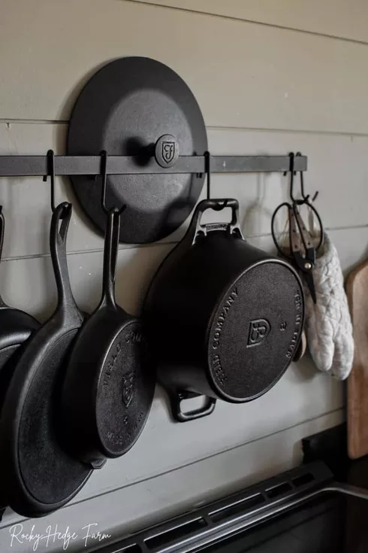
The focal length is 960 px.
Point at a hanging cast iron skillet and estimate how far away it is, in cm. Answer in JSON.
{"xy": [107, 373], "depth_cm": 130.0}
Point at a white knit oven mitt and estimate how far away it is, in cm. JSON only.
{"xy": [329, 316], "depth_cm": 159.8}
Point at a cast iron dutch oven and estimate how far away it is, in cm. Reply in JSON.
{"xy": [221, 314], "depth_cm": 136.8}
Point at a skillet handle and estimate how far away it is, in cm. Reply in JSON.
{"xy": [61, 256], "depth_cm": 131.1}
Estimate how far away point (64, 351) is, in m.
1.303
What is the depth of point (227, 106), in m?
1.514
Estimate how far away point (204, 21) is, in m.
1.467
